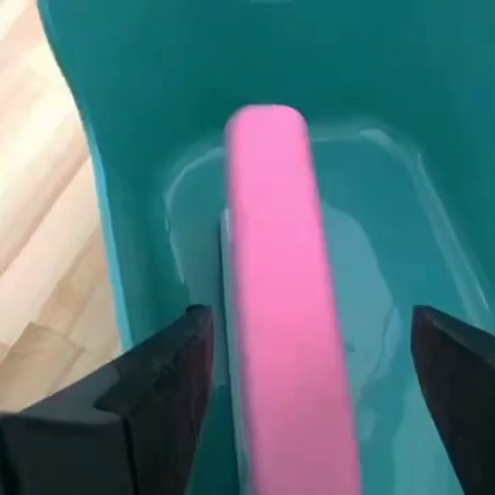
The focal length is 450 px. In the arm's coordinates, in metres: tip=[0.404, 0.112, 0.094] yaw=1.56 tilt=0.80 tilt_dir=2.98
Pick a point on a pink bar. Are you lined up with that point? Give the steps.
Pink bar: at (294, 380)
Where the gripper would land if lowered straight down: (297, 352)
Offset right in the picture ~ -0.001 m
Offset up in the picture ~ -0.008 m
Picture right, in the arm's axes = (cos(yaw), sin(yaw)) = (cos(1.56), sin(1.56)) = (0.011, 1.000)
Picture up, in the arm's axes = (-sin(yaw), cos(yaw)) = (-1.000, 0.011)
Move = offset right * picture right + offset up * picture up = -0.001 * (0.011, 1.000) + (-0.008) * (-1.000, 0.011) = (0.008, -0.001) m
Goal = tip + move = (0.404, 0.112) + (0.008, -0.001) = (0.412, 0.111) m
Length of the move = sqrt(0.008**2 + (-0.001)**2) = 0.008 m
Lined up (within 0.02 m)? 0.008 < 0.02, so yes
